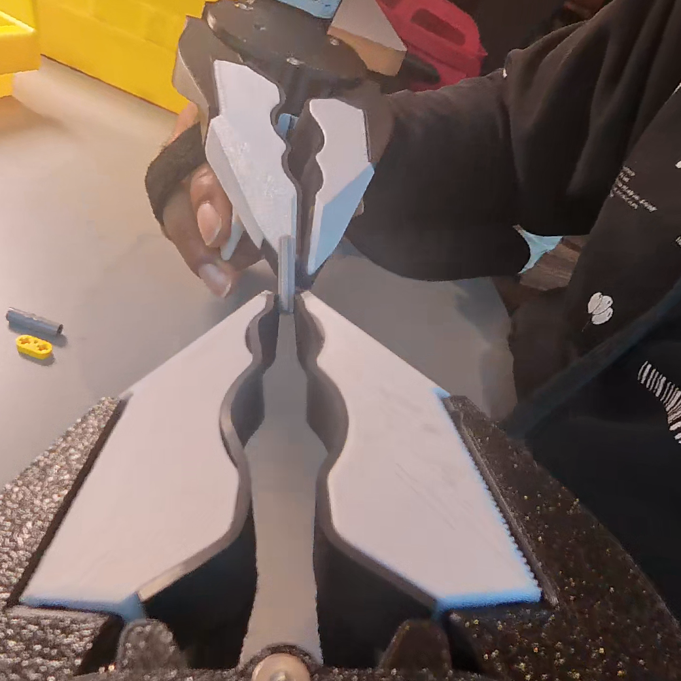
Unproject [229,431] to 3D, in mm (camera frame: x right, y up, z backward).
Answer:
(-19, -15, -87)

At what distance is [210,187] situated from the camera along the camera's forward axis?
194 millimetres

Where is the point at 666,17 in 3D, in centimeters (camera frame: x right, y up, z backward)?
(18.4, 18.5, -32.6)

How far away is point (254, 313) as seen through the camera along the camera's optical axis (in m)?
0.120

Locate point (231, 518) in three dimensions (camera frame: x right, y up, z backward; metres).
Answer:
(-0.016, -0.025, -0.072)

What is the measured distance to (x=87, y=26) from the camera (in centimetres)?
42.5

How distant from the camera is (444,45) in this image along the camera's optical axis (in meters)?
0.985

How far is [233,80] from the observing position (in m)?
0.195

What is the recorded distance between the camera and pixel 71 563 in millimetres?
64

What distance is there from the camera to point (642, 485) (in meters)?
0.225

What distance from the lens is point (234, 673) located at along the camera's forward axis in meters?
0.052

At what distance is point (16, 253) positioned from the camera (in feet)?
0.875
